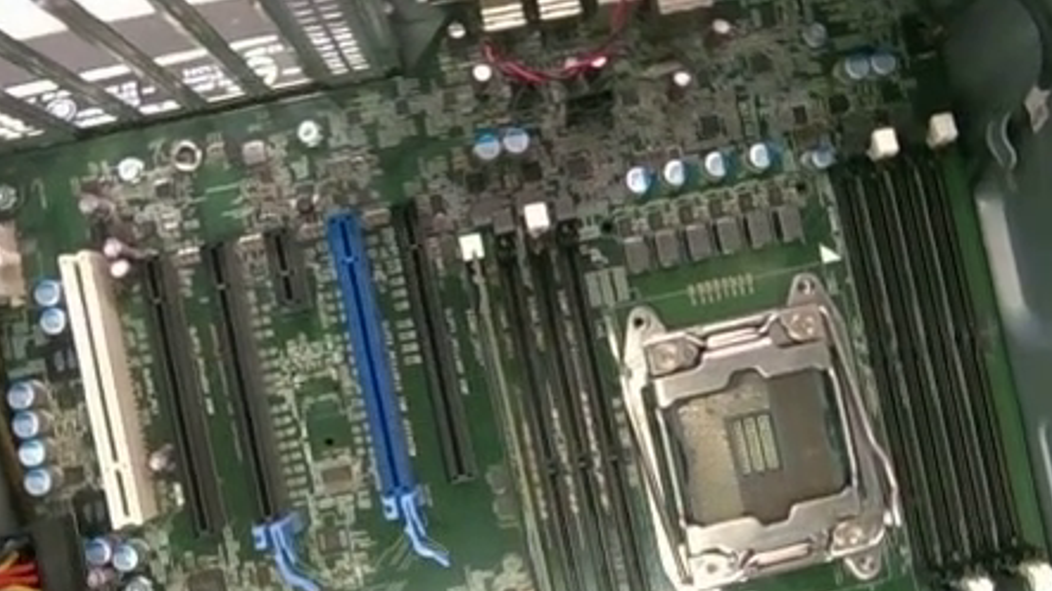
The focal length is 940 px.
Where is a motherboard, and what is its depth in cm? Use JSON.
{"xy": [407, 366], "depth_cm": 30.7}
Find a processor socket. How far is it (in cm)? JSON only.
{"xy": [765, 461], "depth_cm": 30.9}
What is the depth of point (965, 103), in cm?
31.3
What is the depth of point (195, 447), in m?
0.29
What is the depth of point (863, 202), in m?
0.31
